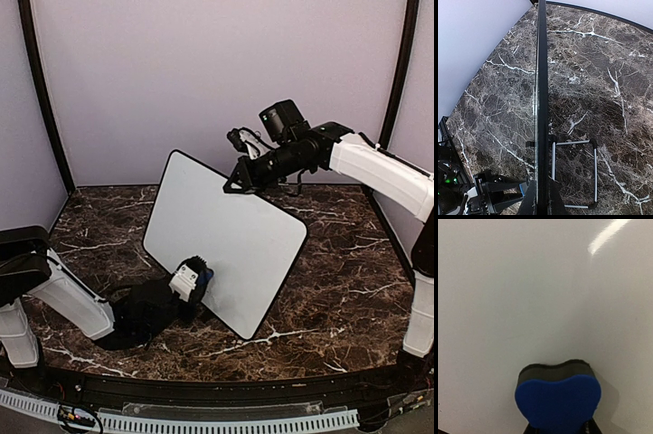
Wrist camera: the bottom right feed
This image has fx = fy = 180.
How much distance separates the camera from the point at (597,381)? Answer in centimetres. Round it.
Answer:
It's about 8 cm away.
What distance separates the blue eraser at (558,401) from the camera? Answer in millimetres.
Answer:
Somewhere near 78 mm.
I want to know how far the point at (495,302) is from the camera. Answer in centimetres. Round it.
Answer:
It's 10 cm away.
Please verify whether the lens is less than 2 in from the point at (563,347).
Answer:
no
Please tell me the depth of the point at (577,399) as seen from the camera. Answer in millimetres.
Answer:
The camera is 77 mm from the point at (577,399).
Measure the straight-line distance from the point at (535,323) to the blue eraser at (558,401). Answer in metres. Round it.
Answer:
About 0.04 m apart.
